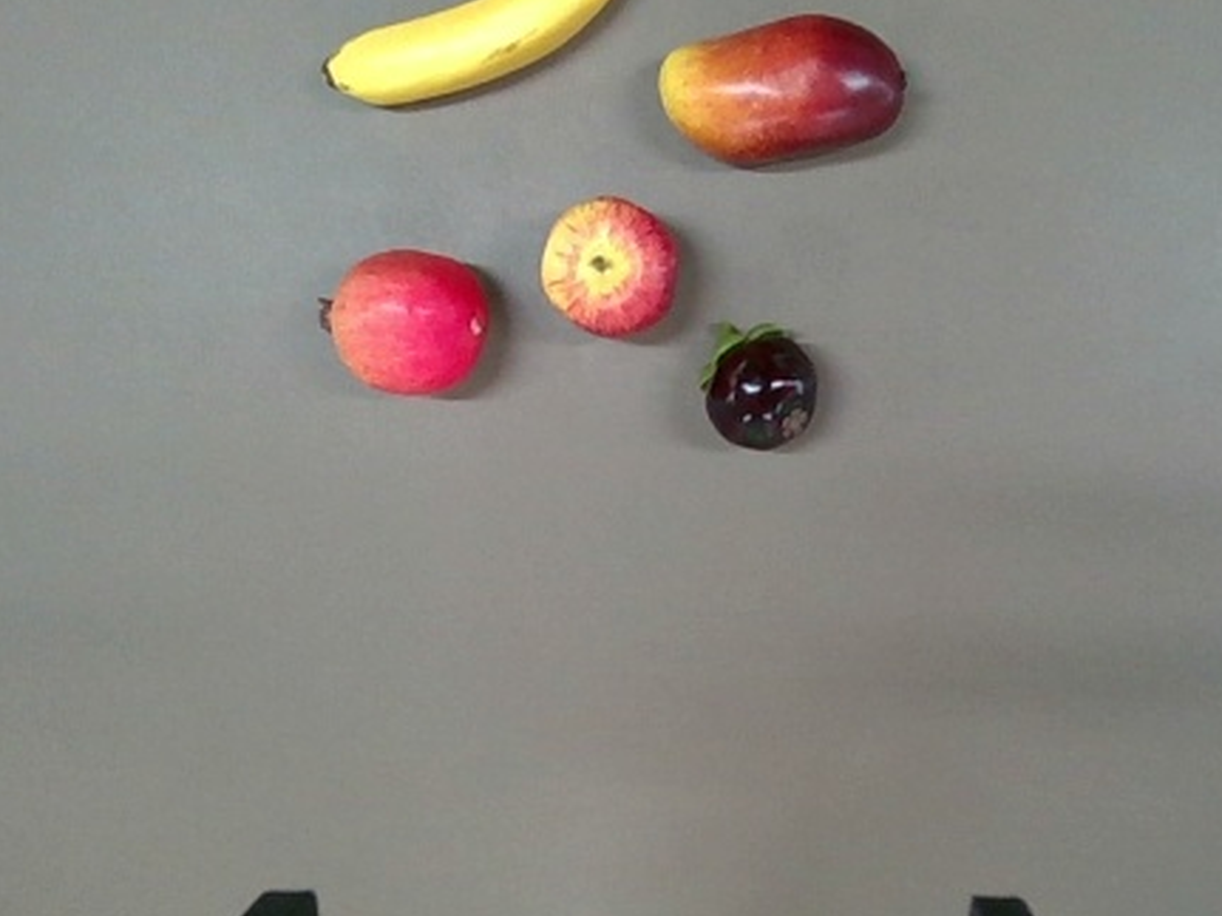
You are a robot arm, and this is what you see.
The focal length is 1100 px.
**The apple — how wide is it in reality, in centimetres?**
6.7 cm

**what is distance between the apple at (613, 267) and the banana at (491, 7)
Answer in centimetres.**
14.8 cm

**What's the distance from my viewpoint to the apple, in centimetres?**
54.3 cm

